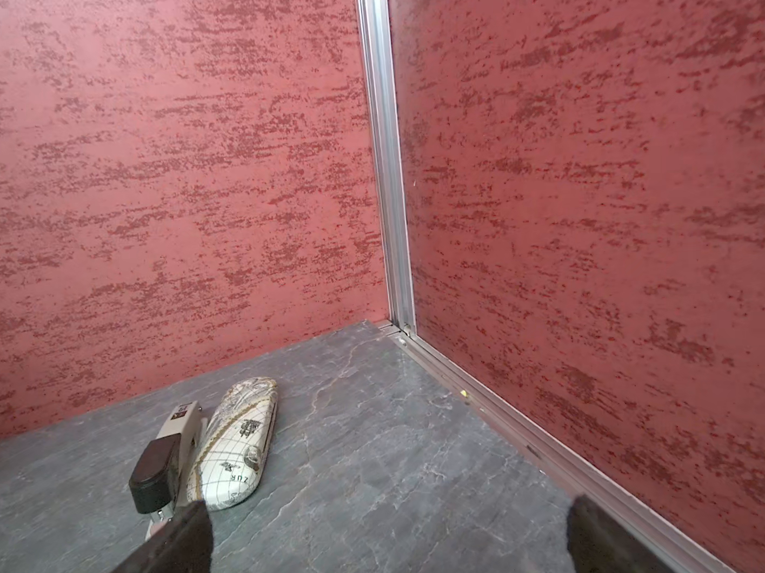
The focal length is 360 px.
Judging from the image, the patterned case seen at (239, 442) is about 14.2 cm long.
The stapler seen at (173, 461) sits 29.4 cm from the camera.
